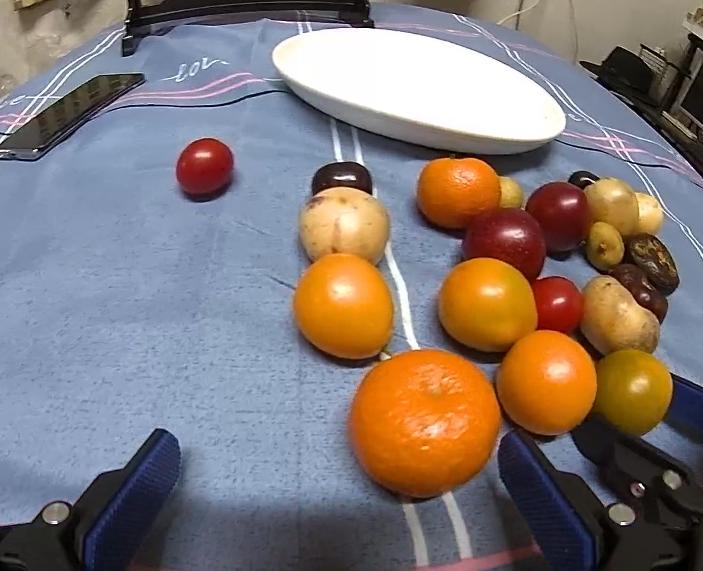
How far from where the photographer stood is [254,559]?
8.9 centimetres

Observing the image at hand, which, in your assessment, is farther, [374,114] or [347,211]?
[374,114]

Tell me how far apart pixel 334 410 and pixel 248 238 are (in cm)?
9.4

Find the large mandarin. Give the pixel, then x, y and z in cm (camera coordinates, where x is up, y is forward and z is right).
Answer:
(425,422), at (-3.6, 9.7, 2.0)

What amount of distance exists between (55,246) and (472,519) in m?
0.23

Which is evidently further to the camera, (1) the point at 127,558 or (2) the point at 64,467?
(2) the point at 64,467

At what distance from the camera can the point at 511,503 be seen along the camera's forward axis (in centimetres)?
10.8

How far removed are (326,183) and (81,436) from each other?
15.7cm

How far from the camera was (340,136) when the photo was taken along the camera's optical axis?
256 mm

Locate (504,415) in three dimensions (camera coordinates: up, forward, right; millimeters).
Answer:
(-48, 136, 59)

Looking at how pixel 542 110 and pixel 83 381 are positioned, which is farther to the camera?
pixel 542 110

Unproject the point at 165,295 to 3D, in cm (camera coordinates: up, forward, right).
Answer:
(-0.3, 15.4, -7.9)

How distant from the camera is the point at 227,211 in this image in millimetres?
194

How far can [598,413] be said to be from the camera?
0.12m

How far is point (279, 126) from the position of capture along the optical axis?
259mm

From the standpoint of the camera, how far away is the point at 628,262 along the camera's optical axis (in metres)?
0.20

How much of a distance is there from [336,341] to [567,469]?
10.1 centimetres

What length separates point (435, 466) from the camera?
0.310ft
